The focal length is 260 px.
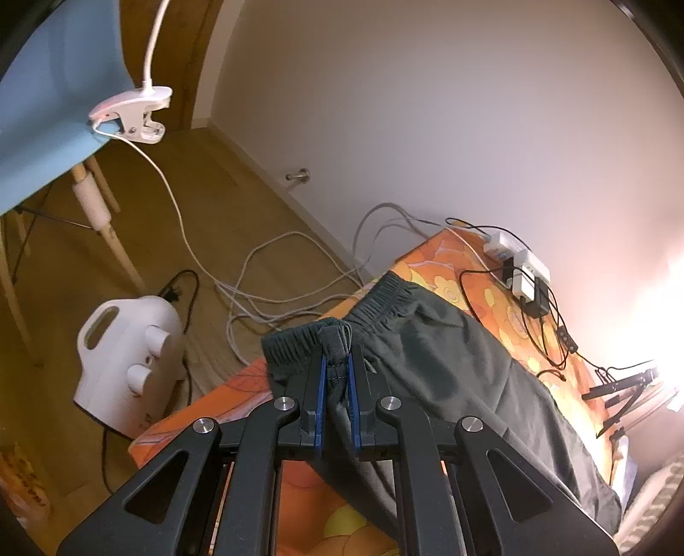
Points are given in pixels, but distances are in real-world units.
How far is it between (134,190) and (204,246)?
378mm

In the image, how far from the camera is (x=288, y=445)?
63 millimetres

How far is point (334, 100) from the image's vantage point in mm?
575

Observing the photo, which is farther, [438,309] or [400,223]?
[400,223]

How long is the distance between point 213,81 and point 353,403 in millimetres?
1387

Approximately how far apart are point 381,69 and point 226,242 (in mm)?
595

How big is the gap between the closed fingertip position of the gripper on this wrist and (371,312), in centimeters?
10.7

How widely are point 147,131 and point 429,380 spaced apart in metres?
0.41

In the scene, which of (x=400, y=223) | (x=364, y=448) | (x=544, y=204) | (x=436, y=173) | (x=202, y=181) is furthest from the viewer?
(x=202, y=181)

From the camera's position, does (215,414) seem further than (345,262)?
No

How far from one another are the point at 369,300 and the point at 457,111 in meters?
0.45

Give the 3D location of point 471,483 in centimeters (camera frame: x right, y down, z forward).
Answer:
(3.4, 5.1, 4.4)

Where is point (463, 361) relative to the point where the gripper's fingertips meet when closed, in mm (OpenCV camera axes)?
(126, 45, 102)

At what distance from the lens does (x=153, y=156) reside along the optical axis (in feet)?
2.47

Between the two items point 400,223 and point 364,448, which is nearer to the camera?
point 364,448

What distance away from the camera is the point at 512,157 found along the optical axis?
1.234 ft

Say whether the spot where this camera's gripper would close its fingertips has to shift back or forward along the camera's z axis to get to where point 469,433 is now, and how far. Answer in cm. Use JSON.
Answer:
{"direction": "back", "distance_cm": 7.1}

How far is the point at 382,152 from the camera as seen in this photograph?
56.0cm

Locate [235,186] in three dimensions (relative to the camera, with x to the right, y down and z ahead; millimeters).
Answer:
(-349, -322, 800)

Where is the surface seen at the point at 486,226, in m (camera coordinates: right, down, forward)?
(0.277, -0.102, 0.422)

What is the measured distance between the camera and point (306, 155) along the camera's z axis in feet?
2.33

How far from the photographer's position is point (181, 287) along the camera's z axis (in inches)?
20.53

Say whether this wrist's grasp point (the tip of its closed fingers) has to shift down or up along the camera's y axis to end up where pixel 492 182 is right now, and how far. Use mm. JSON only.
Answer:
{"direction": "up", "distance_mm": 230}

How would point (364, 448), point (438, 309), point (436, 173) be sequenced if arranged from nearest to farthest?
point (364, 448) < point (438, 309) < point (436, 173)

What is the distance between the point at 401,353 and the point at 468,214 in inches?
15.96

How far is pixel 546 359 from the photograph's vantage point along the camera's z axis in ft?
1.03

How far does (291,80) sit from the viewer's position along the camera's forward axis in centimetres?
62.4
